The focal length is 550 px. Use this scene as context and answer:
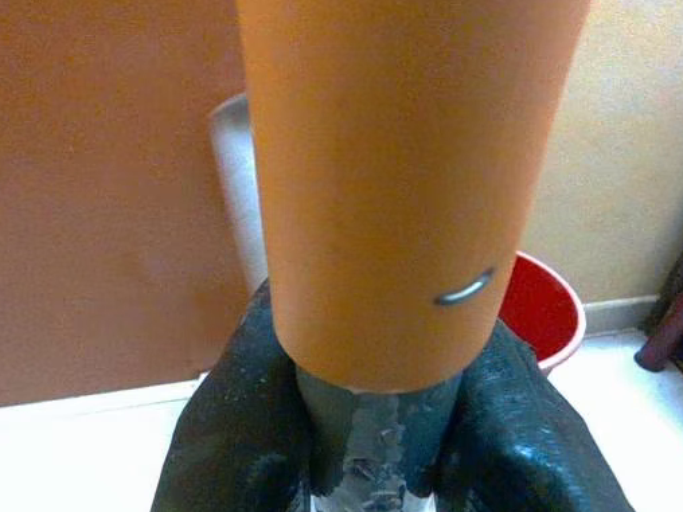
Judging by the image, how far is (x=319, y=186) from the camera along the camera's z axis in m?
0.055

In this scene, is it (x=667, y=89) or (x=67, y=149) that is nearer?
(x=67, y=149)

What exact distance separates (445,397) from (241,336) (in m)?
0.027

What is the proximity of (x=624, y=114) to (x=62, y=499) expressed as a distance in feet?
3.303

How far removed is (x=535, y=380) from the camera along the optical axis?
0.066 meters

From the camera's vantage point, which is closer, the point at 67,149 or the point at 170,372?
the point at 67,149

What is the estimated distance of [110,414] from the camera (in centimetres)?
88.4

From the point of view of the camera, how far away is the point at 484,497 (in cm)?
6.1

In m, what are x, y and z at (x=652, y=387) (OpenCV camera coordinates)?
(0.588, 0.250, 1.059)

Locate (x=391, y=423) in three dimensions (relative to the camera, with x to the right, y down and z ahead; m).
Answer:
(0.006, 0.019, 0.064)

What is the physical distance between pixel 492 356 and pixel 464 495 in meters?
0.017

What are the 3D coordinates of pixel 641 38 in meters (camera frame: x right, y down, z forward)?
(0.403, -0.292, 0.764)

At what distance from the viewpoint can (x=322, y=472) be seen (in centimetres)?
7.1

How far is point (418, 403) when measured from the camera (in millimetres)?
63

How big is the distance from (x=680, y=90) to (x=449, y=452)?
3.124ft

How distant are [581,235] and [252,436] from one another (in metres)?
1.037

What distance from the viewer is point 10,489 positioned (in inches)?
30.98

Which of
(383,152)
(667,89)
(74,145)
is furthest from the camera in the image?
(667,89)

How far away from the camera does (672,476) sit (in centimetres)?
91.2

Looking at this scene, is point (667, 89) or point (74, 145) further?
point (667, 89)

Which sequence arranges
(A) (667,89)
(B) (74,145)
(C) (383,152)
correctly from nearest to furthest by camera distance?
(C) (383,152) → (B) (74,145) → (A) (667,89)

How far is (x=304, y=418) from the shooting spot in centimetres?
6.4

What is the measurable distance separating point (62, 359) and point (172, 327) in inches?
7.09
